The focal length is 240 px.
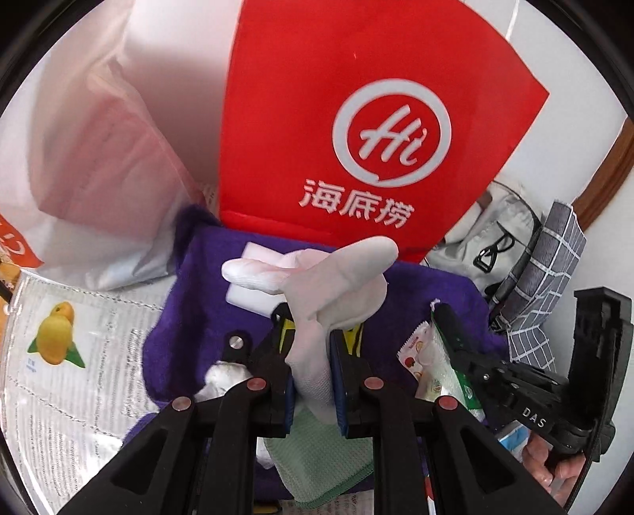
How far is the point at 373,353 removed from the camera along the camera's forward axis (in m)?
0.22

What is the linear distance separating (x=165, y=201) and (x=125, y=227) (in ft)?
0.14

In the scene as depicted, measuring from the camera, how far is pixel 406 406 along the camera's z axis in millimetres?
63

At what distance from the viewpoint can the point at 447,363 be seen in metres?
0.19

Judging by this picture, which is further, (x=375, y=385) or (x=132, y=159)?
(x=132, y=159)

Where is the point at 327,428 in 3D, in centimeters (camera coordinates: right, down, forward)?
(0.6, 6.9, 9.4)

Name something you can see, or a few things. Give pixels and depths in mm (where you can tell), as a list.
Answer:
- red paper bag [357, 119]: 129 mm
- light green cloth [317, 460]: 86 mm
- fruit-printed mat [79, 357]
- white glove [337, 277]: 112 mm
- white plastic bag [91, 159]
- purple cloth [190, 317]: 167 mm

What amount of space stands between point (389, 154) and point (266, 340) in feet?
0.52

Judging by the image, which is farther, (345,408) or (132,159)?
(132,159)

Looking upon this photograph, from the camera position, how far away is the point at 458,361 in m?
0.18

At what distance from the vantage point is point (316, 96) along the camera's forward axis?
0.379 feet

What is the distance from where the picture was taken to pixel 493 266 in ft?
0.84

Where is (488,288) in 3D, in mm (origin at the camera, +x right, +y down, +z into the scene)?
(258, 19, 292)

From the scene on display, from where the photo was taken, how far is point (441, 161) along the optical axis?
151mm

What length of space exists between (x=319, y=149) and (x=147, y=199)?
127 millimetres

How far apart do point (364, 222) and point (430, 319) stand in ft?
0.46

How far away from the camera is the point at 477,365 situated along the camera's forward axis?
0.16 meters
